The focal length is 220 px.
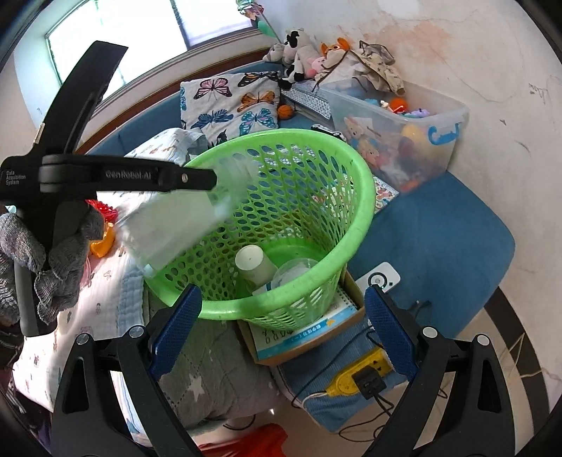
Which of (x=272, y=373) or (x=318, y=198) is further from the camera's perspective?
(x=272, y=373)

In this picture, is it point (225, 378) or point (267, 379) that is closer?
point (225, 378)

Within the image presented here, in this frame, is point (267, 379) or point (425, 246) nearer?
point (267, 379)

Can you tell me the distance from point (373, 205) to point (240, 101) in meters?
1.136

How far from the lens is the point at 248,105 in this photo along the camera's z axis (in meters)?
1.039

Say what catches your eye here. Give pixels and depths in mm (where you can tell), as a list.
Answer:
- box [351, 288]: 350 mm
- basket [365, 197]: 176 mm
- white cup [251, 262]: 330 mm
- clear cup [293, 272]
- booklet [316, 327]: 334 mm
- blue bed [439, 229]: 450 mm

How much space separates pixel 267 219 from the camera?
0.414 meters

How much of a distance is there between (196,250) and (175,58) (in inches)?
78.91

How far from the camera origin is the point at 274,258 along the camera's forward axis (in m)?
0.442

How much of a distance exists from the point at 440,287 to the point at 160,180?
51.0 centimetres

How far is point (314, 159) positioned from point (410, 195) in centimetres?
40.7

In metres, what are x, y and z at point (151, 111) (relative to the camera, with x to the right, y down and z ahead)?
(-0.814, -0.713, 1.015)

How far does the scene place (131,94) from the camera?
1.314 m

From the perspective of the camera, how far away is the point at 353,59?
626 mm

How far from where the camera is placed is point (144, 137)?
1079mm

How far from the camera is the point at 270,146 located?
12.14 inches

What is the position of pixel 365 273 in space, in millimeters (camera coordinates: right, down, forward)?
(177, 100, 433)

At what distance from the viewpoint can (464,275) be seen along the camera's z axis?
1.174ft
